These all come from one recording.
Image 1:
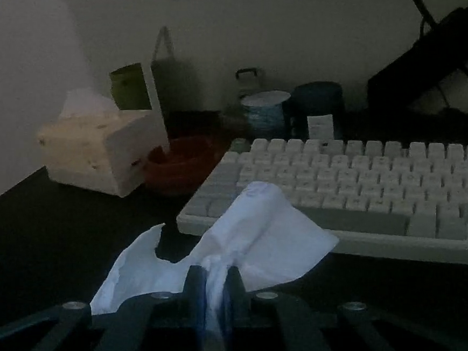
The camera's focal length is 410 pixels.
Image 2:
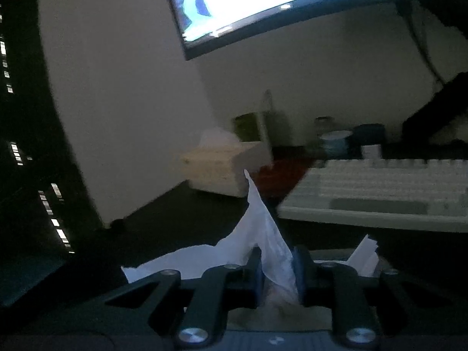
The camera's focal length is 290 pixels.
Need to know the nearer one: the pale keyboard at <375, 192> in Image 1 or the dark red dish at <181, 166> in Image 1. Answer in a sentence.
The pale keyboard sits closer.
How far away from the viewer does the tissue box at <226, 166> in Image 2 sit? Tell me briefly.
Around 462 millimetres.
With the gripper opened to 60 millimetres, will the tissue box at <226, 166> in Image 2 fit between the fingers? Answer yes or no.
no
